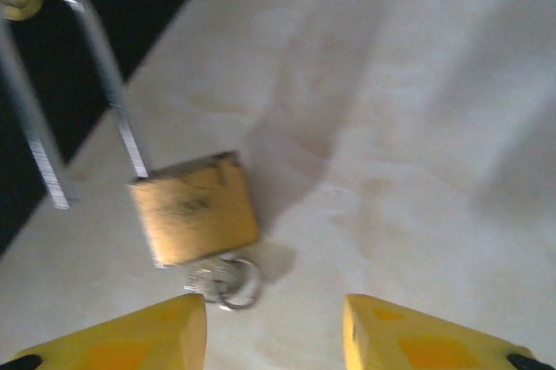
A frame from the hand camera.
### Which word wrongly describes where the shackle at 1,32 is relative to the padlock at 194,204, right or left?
right

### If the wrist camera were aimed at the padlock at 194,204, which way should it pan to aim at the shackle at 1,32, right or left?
left

